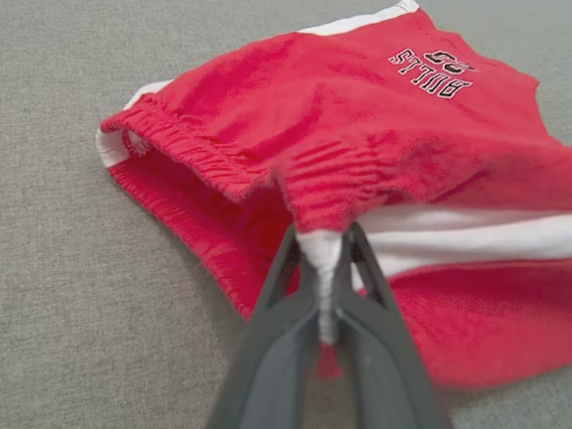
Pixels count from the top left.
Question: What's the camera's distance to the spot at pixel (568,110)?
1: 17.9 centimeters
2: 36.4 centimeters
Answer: 2

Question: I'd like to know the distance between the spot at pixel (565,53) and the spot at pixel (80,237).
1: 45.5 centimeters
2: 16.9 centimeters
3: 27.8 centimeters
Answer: 1

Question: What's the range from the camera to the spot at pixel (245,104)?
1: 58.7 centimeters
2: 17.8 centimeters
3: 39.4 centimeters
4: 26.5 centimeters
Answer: 4

